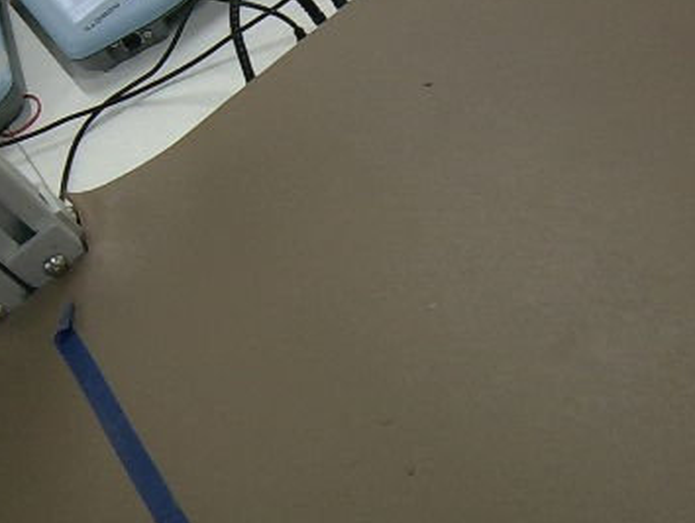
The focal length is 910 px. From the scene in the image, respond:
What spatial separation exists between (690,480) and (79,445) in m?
0.23

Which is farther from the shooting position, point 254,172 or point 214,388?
point 254,172

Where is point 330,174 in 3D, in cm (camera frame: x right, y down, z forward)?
(-0.7, -3.6, 38.7)

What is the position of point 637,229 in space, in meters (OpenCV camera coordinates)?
(0.101, -0.011, 0.312)

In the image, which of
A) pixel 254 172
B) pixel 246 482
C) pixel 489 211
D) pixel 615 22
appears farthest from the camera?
pixel 254 172

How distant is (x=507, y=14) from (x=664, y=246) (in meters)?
0.15

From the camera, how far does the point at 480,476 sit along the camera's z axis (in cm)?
28.2

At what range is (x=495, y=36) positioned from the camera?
1.299ft

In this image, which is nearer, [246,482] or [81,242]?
[246,482]

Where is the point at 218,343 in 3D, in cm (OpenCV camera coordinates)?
(-5.0, 3.2, 35.7)

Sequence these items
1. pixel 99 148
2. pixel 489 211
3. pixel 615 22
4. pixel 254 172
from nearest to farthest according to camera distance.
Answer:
pixel 489 211 < pixel 615 22 < pixel 254 172 < pixel 99 148

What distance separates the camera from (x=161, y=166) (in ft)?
1.42

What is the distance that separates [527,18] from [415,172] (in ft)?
0.29

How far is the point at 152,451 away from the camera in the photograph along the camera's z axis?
339 millimetres

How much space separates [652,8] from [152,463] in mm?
266

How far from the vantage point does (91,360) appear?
0.38 meters

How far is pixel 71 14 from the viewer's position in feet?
2.24

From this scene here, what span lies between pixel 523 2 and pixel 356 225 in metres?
0.13

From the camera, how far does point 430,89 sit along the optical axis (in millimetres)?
393

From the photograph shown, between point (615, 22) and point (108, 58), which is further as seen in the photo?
point (108, 58)

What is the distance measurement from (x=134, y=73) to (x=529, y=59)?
0.38 meters

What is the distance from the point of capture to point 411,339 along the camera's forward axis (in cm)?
32.3

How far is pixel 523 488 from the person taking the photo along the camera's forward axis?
10.79 inches
